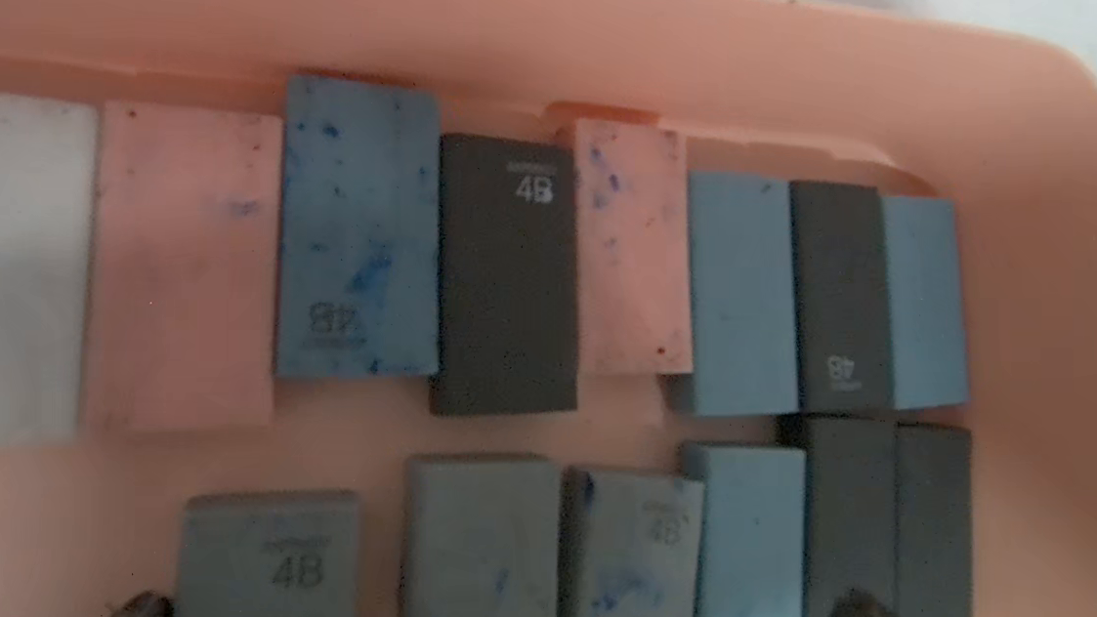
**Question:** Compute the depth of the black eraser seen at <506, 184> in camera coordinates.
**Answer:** roughly 11 cm

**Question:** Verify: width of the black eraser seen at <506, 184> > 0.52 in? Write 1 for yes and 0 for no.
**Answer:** 1

